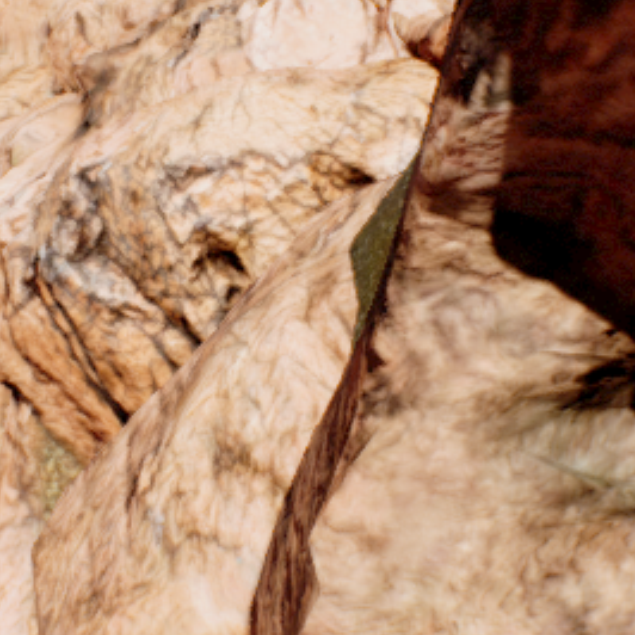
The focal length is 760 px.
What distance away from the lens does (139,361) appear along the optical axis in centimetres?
2264

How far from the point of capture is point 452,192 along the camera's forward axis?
275cm

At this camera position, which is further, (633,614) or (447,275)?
(447,275)

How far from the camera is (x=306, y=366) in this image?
18.5ft

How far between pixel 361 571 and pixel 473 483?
0.48m

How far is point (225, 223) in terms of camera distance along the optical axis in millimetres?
21076

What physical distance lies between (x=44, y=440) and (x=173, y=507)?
2303 cm

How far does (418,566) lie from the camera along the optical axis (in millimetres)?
2695

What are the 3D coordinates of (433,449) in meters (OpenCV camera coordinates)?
(0.37, 0.43, 2.77)

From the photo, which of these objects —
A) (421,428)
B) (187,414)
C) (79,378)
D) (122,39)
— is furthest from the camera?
(122,39)

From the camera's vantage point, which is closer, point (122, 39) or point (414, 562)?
point (414, 562)

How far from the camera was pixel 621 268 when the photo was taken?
2.55 meters

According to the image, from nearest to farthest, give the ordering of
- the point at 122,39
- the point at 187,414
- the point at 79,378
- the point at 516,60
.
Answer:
1. the point at 516,60
2. the point at 187,414
3. the point at 79,378
4. the point at 122,39

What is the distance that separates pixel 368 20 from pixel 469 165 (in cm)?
2359

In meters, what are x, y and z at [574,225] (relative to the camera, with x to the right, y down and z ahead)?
(0.82, -0.32, 2.62)

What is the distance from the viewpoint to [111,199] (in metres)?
22.1

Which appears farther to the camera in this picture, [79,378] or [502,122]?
[79,378]

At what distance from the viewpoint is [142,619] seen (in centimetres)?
555

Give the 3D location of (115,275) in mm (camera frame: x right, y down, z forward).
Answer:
(-6230, -1323, 22819)

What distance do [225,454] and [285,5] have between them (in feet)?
71.2

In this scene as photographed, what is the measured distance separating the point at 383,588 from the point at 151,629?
3.34 m

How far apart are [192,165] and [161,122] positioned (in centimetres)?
230

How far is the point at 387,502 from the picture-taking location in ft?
8.70
